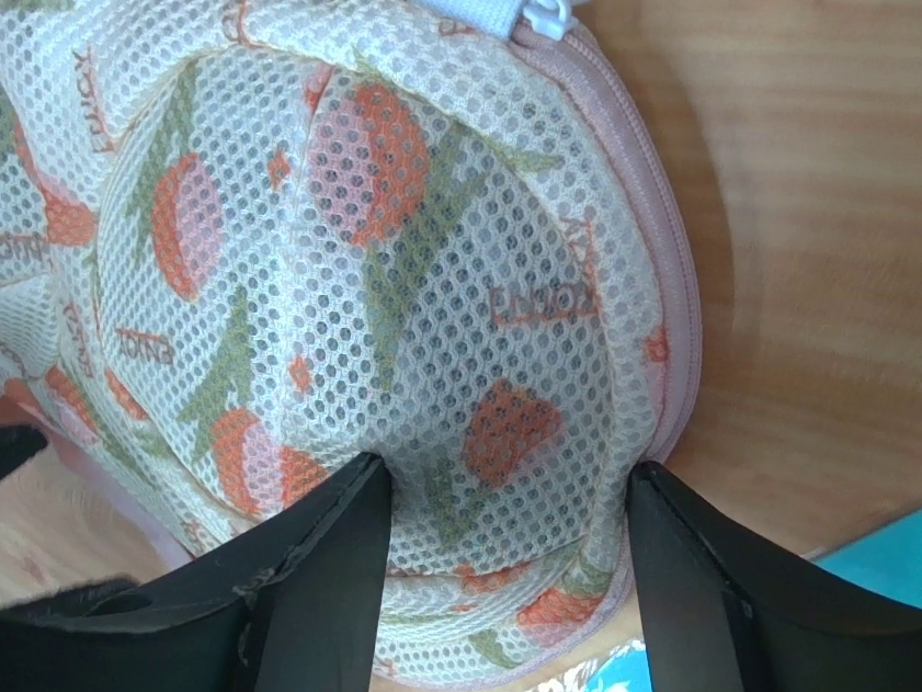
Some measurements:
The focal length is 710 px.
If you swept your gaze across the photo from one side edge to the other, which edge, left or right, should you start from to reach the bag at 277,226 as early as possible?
left
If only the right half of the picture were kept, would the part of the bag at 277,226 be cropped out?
yes
